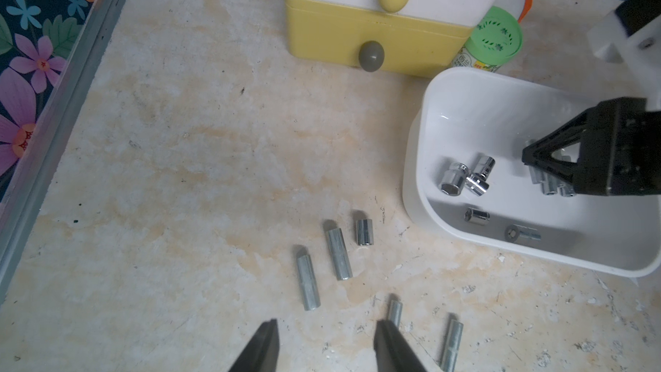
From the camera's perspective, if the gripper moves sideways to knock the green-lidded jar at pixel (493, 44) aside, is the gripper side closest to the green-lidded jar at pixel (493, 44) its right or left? Right.
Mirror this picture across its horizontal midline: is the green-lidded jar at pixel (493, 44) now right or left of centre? Right.
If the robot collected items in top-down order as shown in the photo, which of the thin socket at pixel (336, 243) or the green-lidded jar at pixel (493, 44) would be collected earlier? The green-lidded jar.
